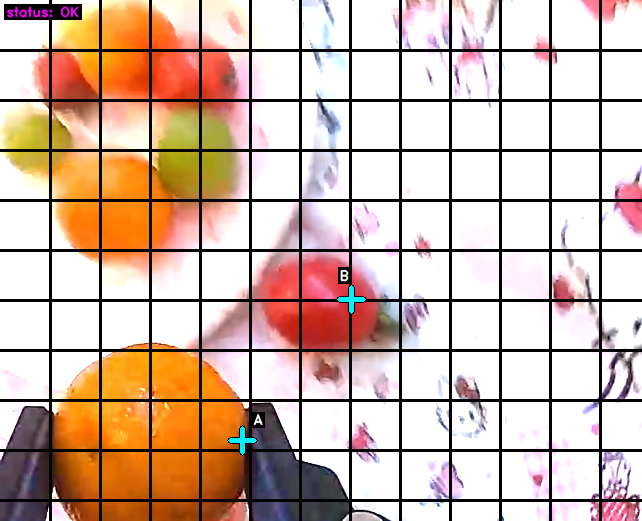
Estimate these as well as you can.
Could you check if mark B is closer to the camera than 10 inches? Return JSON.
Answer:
{"value": true}
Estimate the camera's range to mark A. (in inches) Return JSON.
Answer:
{"value_in": 4}
